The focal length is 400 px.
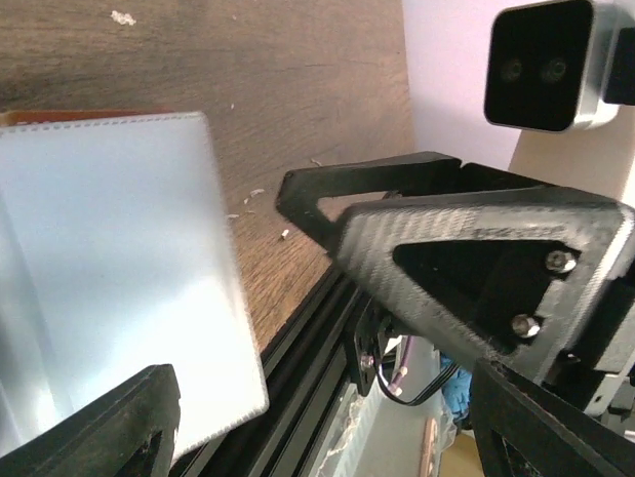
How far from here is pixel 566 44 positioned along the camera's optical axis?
125 millimetres

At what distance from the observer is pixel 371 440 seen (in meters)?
0.37

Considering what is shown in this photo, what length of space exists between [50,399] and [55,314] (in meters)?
0.02

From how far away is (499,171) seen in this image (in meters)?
0.15

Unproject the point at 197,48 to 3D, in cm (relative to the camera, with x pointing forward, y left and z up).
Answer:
(16.8, 5.0, 7.9)

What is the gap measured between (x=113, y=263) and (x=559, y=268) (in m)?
0.12

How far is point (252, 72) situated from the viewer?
0.20m

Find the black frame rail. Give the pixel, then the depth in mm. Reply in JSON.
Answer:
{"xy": [298, 350], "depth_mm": 252}

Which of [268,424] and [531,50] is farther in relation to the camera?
[268,424]

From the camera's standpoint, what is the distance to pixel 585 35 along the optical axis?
0.12 m

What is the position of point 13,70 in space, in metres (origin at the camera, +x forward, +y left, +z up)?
(0.105, 0.079, 0.044)

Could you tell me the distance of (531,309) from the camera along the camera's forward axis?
107 mm

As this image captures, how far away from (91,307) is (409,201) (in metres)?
0.09

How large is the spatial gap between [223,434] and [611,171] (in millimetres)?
194

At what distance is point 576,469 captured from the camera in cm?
5.8

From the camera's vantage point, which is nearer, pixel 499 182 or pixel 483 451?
pixel 483 451

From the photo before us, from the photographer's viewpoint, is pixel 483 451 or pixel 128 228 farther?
pixel 128 228

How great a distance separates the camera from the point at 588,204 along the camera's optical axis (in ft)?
0.33
